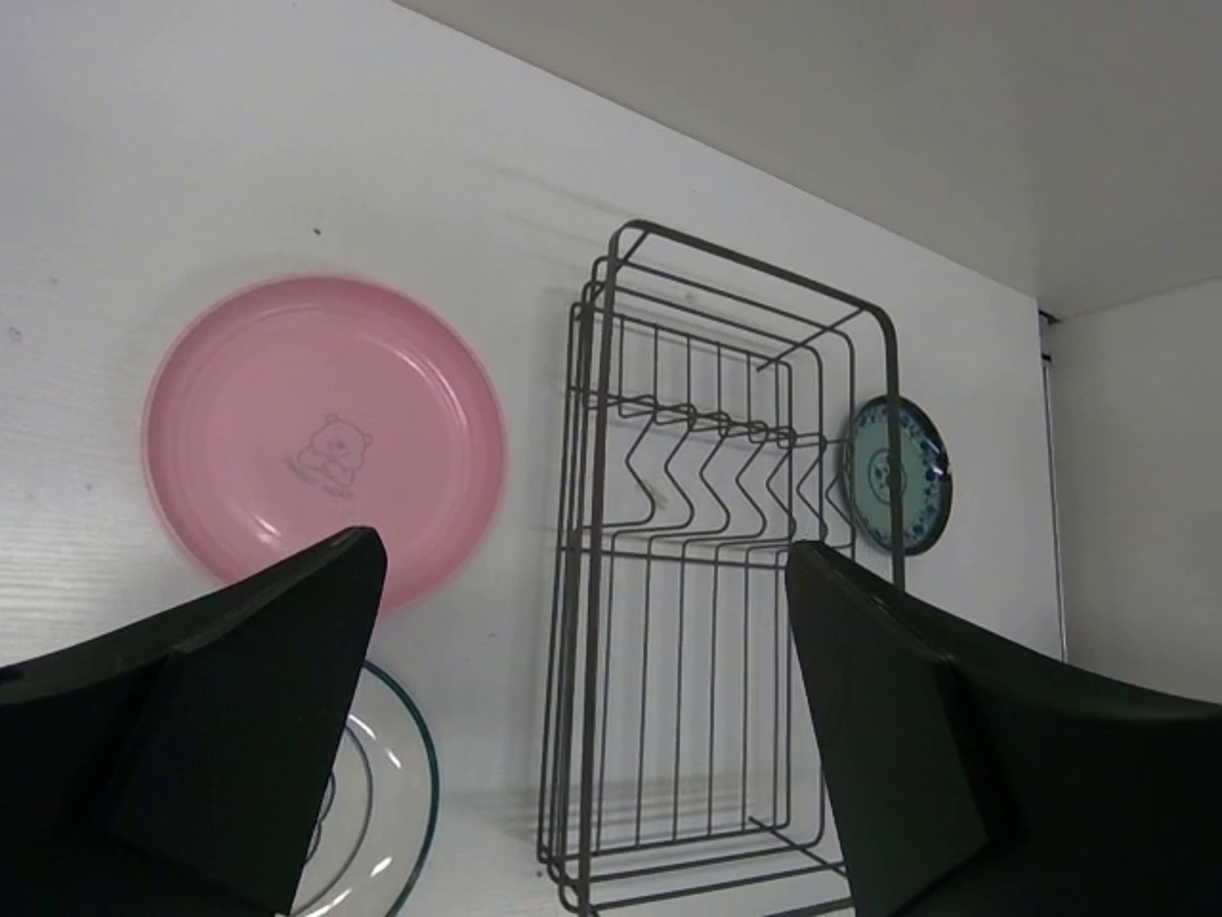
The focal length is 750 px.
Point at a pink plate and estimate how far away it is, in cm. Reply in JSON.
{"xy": [316, 405], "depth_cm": 43.6}
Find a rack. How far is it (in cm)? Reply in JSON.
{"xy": [718, 362], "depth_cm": 61.4}
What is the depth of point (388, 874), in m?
0.419
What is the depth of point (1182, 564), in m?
0.795
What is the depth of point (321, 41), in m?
0.474
